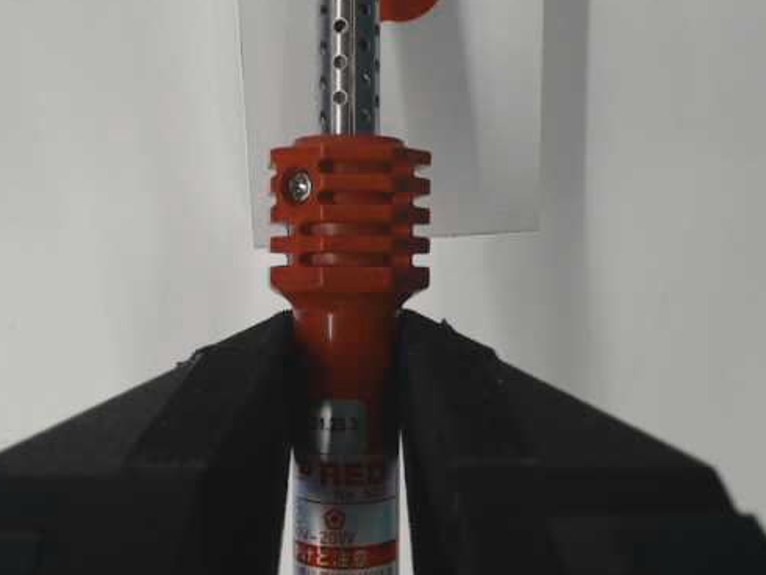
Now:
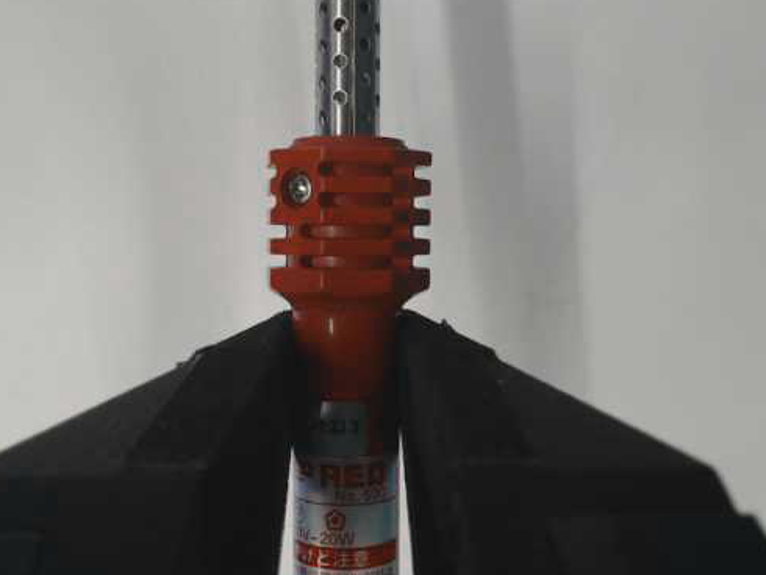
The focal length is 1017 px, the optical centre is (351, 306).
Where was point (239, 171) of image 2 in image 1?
hidden
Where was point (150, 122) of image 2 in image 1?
hidden
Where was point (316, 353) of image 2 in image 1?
moved
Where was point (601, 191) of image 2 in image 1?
hidden
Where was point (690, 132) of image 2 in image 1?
[708, 394]
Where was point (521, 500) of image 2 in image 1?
on the gripper
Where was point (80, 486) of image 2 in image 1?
on the gripper
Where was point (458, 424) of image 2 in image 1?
on the gripper
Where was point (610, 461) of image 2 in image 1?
on the gripper
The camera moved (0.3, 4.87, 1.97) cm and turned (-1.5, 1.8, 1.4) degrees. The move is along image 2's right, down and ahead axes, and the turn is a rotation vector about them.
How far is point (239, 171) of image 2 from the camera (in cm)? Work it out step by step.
In image 1: hidden, so can't triangulate
Depth ≈ 20.4 cm
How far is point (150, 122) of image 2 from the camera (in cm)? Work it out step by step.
In image 1: hidden, so can't triangulate
Depth ≈ 20.0 cm
